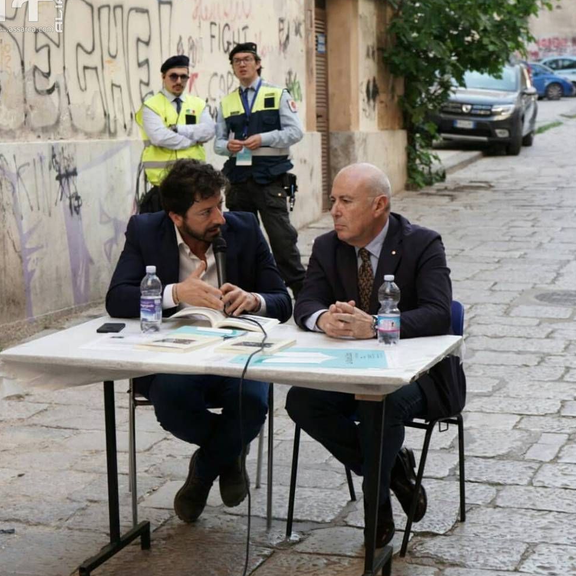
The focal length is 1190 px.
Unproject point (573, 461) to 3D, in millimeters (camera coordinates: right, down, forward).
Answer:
(1272, 772, 5284)

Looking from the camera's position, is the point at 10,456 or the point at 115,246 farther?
the point at 115,246

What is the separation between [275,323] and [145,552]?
3.16 feet

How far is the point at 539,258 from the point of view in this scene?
1129 cm

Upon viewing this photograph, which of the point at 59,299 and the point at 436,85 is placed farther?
the point at 436,85

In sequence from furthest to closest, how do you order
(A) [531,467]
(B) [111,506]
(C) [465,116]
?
1. (C) [465,116]
2. (A) [531,467]
3. (B) [111,506]

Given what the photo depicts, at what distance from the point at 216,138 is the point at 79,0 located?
1469 millimetres

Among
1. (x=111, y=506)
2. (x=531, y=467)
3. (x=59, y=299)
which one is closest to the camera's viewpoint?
(x=111, y=506)

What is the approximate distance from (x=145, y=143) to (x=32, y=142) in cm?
136

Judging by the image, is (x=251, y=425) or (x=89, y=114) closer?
(x=251, y=425)

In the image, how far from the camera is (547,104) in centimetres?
3677

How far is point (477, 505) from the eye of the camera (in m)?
4.74

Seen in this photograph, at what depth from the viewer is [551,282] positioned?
10.0 m

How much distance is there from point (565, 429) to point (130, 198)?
4.89 meters

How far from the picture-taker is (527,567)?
410 centimetres

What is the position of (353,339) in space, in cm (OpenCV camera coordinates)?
(23, 18, 412)

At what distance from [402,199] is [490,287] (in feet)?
21.0

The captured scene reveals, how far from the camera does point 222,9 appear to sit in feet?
38.2

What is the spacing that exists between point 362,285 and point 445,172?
14.7m

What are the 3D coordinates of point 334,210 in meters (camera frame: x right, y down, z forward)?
(0.17, -0.29, 4.41)

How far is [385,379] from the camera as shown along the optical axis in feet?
11.4

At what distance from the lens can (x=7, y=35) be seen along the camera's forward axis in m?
8.17

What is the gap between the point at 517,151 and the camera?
22.3 metres
